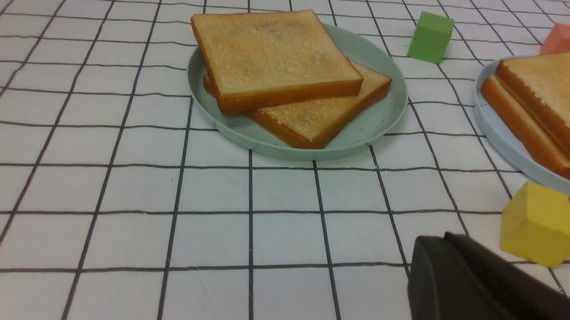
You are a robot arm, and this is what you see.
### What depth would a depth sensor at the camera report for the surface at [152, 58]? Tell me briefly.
The surface at [152, 58] is at a depth of 36.2 centimeters.

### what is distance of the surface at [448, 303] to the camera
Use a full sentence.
In camera coordinates, the surface at [448, 303] has a depth of 8.7 centimeters.

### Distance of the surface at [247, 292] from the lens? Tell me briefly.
The surface at [247, 292] is at a depth of 22.2 centimeters.

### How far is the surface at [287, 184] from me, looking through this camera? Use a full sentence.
The range from the camera to the surface at [287, 184] is 27.7 centimeters.

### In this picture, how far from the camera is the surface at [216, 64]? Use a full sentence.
The camera's distance to the surface at [216, 64] comes out to 30.1 centimeters.

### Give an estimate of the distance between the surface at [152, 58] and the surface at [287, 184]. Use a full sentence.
The real-world distance between the surface at [152, 58] and the surface at [287, 184] is approximately 18.4 centimeters.

